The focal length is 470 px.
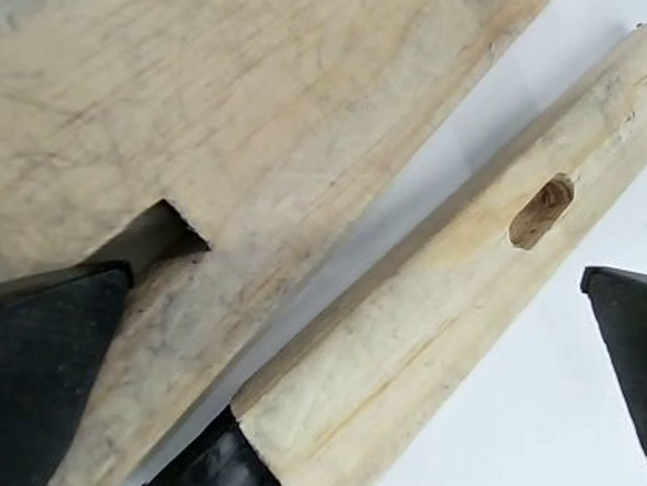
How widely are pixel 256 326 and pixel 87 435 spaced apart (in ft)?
0.11

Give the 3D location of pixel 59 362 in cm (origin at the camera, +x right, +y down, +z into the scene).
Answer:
(-4.0, 1.8, 7.5)

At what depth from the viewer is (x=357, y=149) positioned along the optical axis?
0.11m

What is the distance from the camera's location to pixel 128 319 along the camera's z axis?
8.6cm

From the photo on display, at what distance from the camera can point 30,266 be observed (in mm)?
82

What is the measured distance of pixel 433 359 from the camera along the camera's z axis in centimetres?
10.7

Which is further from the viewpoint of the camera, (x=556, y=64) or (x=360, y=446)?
(x=556, y=64)

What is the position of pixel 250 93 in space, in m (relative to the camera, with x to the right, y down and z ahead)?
(-0.015, -0.031, 0.100)

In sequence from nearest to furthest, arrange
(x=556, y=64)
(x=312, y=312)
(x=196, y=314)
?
1. (x=196, y=314)
2. (x=312, y=312)
3. (x=556, y=64)

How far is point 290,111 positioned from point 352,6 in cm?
3.1

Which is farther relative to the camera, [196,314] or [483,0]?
[483,0]

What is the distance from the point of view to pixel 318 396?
0.316ft

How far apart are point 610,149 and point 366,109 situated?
7.6 centimetres

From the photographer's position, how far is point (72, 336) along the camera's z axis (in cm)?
7.6

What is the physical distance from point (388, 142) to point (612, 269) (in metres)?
0.06

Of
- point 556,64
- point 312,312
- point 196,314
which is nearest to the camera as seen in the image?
point 196,314

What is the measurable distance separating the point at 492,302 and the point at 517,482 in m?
0.06

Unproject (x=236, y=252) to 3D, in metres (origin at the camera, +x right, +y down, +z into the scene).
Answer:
(-0.018, 0.002, 0.097)

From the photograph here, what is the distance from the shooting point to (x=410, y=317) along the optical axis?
104mm

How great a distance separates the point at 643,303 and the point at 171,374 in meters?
0.08

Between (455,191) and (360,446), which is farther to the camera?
(455,191)

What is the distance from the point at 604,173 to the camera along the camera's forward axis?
13.1 centimetres

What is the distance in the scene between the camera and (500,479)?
0.13 metres
